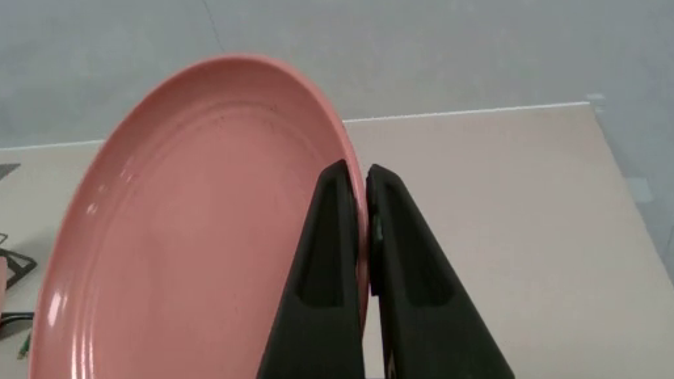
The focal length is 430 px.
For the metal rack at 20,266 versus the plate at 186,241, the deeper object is the metal rack.
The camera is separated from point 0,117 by 104.7 cm.
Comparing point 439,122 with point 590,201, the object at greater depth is point 439,122.
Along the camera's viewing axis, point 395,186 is 10.7 cm out.
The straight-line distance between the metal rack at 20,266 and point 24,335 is 16.3 cm.
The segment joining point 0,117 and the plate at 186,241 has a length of 120.3 cm.
